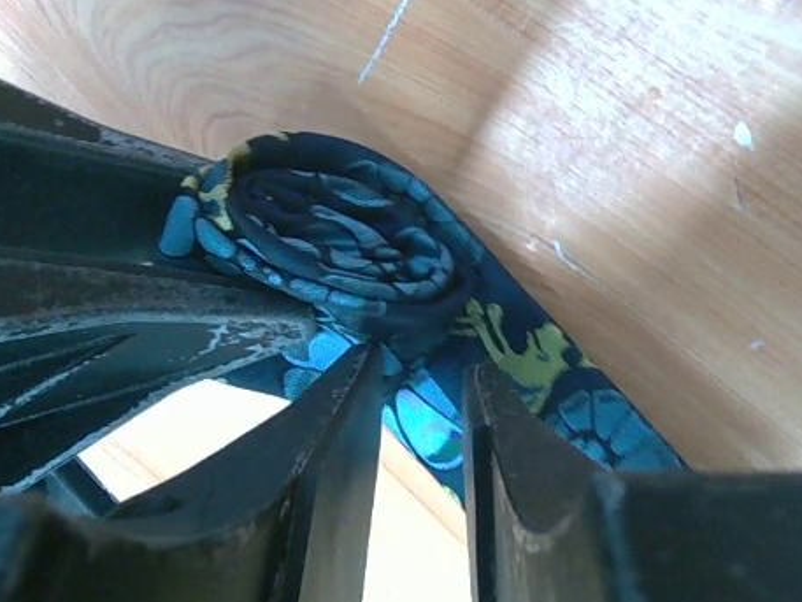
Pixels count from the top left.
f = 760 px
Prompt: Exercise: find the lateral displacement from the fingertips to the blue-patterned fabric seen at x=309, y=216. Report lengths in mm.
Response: left by 19 mm

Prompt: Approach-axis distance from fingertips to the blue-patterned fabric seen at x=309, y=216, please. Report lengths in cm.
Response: about 1.4 cm

